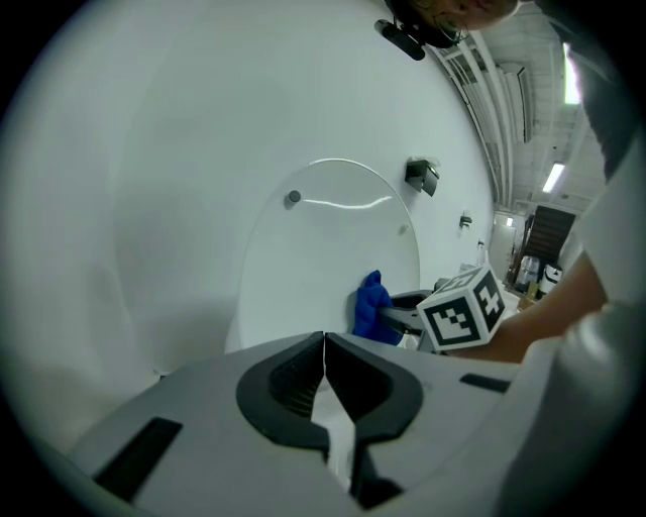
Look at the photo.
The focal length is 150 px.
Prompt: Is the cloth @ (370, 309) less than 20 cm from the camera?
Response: No

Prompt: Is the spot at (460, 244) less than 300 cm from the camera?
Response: Yes

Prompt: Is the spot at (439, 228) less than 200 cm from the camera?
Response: Yes

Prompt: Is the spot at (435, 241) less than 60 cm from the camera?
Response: No

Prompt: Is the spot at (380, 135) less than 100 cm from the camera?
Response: Yes

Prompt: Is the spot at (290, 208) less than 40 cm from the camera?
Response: Yes

